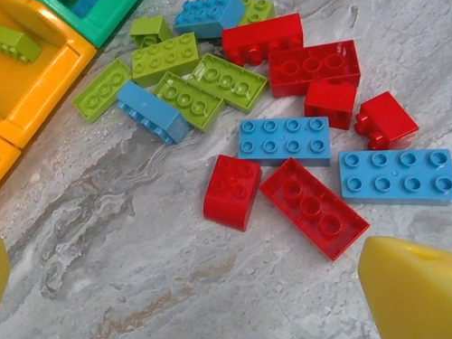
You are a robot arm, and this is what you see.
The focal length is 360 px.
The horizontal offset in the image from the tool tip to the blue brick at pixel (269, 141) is 6 centimeters to the right.
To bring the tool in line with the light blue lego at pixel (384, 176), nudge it right.
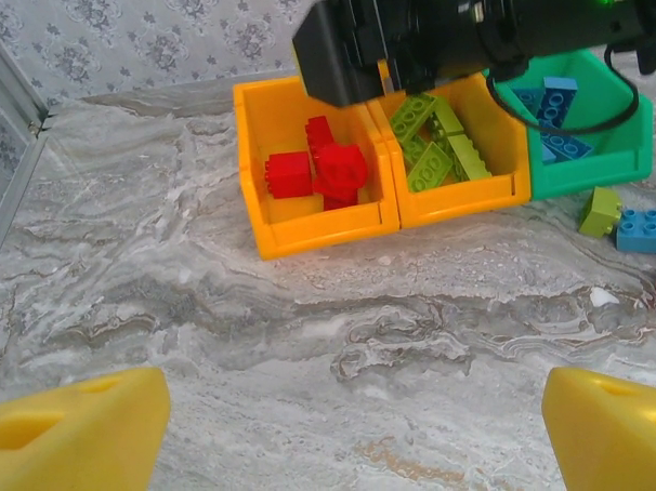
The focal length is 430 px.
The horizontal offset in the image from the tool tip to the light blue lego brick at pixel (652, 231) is 25 centimeters to the right.
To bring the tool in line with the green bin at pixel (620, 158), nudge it right.
